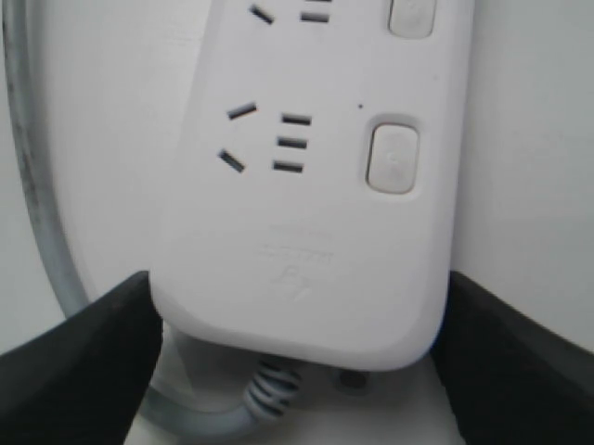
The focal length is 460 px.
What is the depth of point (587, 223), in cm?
13.2
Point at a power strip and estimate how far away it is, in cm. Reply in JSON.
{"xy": [306, 240], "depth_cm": 9.7}
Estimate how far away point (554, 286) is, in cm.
12.9
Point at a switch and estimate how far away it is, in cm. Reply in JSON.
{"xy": [394, 144], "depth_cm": 10.2}
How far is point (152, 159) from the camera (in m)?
0.147
